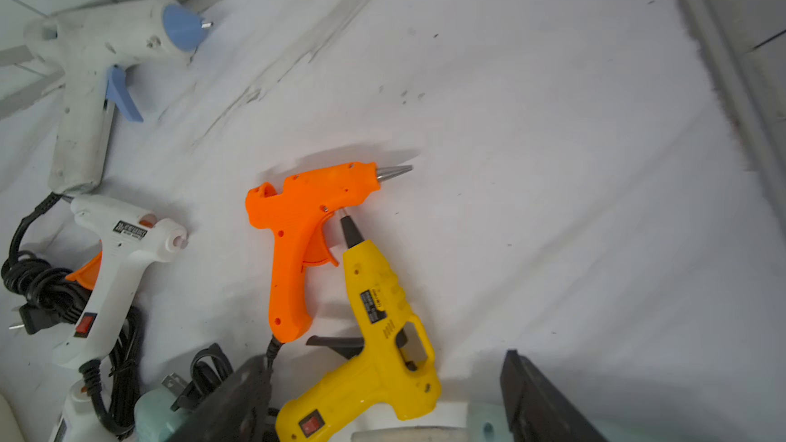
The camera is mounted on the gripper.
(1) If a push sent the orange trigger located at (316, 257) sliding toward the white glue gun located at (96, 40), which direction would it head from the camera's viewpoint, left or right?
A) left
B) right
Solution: A
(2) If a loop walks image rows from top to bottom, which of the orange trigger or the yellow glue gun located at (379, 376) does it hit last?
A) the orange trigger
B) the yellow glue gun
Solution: B
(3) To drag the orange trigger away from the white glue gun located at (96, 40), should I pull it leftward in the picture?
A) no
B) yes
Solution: A
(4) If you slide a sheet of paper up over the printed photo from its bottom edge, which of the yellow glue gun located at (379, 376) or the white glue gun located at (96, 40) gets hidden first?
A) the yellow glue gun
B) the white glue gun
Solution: A
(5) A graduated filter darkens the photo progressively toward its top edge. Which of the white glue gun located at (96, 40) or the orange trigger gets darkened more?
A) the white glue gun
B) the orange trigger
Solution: A
